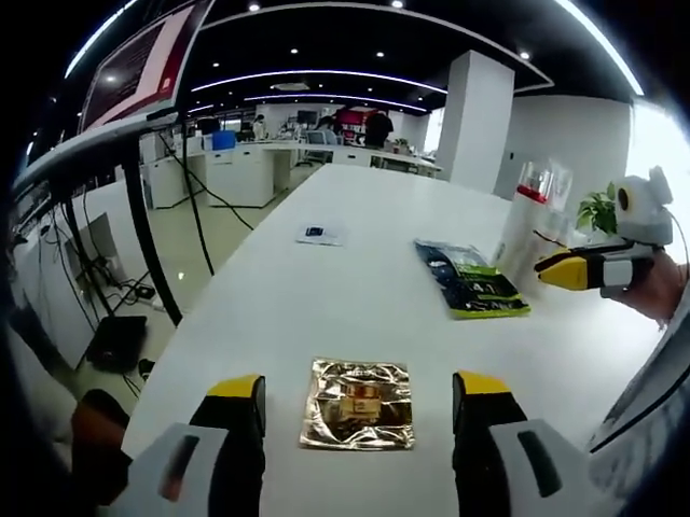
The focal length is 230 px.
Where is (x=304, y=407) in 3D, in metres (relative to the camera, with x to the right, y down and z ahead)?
(-0.029, 0.079, 0.114)

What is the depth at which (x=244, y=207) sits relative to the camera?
2.352 m

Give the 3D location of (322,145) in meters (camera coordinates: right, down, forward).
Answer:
(-0.362, -1.423, 2.265)

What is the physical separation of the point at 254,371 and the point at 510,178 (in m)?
3.720

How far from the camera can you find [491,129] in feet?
6.428

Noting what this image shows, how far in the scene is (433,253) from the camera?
29.1 cm

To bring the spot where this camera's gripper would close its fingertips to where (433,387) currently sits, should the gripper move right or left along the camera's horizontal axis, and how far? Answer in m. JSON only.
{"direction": "right", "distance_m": 0.056}

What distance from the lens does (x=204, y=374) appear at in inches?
4.54

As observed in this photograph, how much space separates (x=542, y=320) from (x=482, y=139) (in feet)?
9.062

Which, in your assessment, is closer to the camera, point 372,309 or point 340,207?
point 372,309

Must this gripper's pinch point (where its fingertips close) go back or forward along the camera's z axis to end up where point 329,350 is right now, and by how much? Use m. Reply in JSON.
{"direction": "forward", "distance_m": 0.028}

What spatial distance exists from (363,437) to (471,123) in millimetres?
2918

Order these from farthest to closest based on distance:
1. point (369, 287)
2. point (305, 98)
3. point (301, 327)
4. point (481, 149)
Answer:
point (305, 98) → point (481, 149) → point (369, 287) → point (301, 327)

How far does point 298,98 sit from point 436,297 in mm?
5752

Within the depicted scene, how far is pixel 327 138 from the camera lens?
273.7 centimetres

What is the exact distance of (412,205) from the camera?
0.494 m

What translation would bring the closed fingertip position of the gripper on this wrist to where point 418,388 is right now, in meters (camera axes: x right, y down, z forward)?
(0.045, 0.026, 0.009)

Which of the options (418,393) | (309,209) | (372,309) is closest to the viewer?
(418,393)

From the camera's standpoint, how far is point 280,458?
0.085 m

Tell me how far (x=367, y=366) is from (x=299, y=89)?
5.717 m

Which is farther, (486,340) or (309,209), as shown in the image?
(309,209)

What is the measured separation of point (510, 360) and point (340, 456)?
0.517 ft

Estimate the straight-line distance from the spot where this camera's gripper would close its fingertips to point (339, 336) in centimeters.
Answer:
4.1

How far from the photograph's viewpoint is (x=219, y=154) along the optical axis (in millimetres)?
1979

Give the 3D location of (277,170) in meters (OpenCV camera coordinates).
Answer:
(-0.960, -1.262, 2.512)

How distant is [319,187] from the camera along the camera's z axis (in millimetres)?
526
